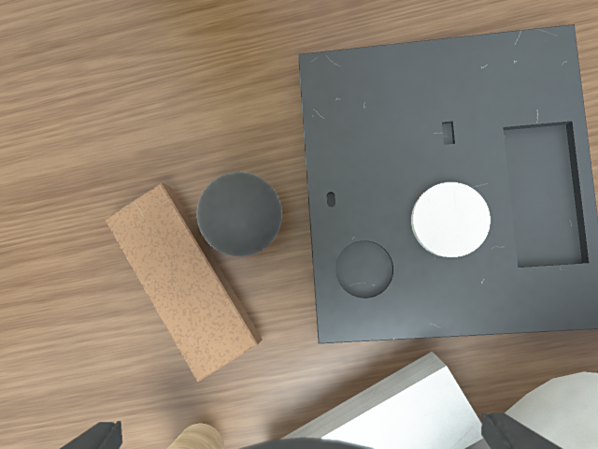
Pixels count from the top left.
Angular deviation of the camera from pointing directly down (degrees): 7
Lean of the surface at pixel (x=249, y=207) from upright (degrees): 65
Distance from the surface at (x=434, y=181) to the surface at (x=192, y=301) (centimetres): 13
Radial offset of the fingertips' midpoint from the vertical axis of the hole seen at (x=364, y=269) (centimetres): 5
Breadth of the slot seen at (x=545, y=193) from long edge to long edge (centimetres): 3
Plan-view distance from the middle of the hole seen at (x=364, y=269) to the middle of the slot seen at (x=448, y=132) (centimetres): 8
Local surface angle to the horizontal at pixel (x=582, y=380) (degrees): 90
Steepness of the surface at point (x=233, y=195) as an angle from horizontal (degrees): 21
